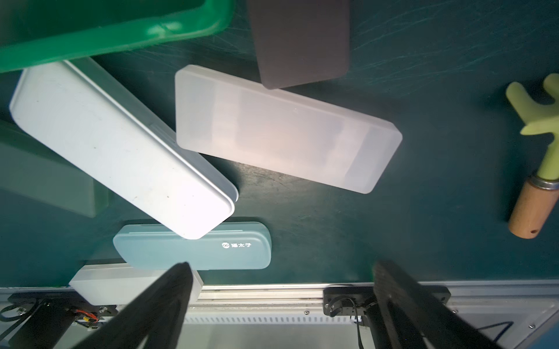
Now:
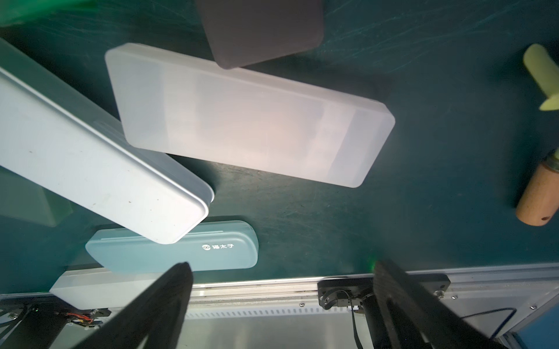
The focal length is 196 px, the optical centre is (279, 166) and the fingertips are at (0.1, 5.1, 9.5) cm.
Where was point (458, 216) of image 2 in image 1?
[456, 228]
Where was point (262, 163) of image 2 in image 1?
[287, 167]
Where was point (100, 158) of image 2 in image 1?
[150, 155]
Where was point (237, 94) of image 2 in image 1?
[274, 109]
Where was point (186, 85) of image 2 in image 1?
[234, 100]
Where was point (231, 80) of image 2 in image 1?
[272, 97]
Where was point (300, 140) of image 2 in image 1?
[320, 150]
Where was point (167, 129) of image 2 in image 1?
[212, 135]
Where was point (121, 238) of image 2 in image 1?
[148, 233]
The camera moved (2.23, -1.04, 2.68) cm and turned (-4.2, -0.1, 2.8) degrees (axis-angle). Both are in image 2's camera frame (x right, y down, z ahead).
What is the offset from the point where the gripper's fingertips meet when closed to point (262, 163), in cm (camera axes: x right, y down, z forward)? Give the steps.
Match in image 1: (287, 167)
Lens distortion: small
Corrected for the turn = (287, 167) rotated by (4.2, 0.1, -2.8) degrees = (287, 152)
Disparity in x = 287 − 262 = 25 px
Pixels from centre = 287 − 279 = 8 px
Depth = (focal length × move right − pixels from centre × move ahead) ÷ disparity = (196 × 2.23 − 8 × 2.68) ÷ 25 = (437.08 − 21.44) ÷ 25 = 415.64 ÷ 25 = 16.6 cm
Right of the camera = (x − centre x) × depth ÷ focal length = (262 − 279) × 16.6 ÷ 196 = -1.4 cm
Down from the camera = (y − centre y) × depth ÷ focal length = (163 − 166) × 16.6 ÷ 196 = -0.3 cm
Offset = (right, down, depth) − fingertips = (-1.4, -0.3, 16.6) − (0.1, 5.1, 9.5) = (-1.5, -5.4, 7.1) cm
If I closed now, would that point be between the fingertips? no
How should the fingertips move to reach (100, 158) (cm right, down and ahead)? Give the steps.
Match in image 1: (150, 155)
Lens distortion: small
Corrected for the turn = (150, 155) rotated by (4.2, 0.1, -2.8) degrees = (149, 147)
Disparity in x = 149 − 100 = 49 px
Pixels from centre = 149 − 279 = -130 px
Depth = (focal length × move right − pixels from centre × move ahead) ÷ disparity = (196 × 2.23 − (-130) × 2.68) ÷ 49 = (437.08 − (-348.4)) ÷ 49 = 785.48 ÷ 49 = 16.0 cm
Right of the camera = (x − centre x) × depth ÷ focal length = (100 − 279) × 16.0 ÷ 196 = -14.6 cm
Down from the camera = (y − centre y) × depth ÷ focal length = (158 − 166) × 16.0 ÷ 196 = -0.7 cm
Offset = (right, down, depth) − fingertips = (-14.6, -0.7, 16.0) − (0.1, 5.1, 9.5) = (-14.7, -5.8, 6.5) cm
If I closed now, would that point be between the fingertips? no
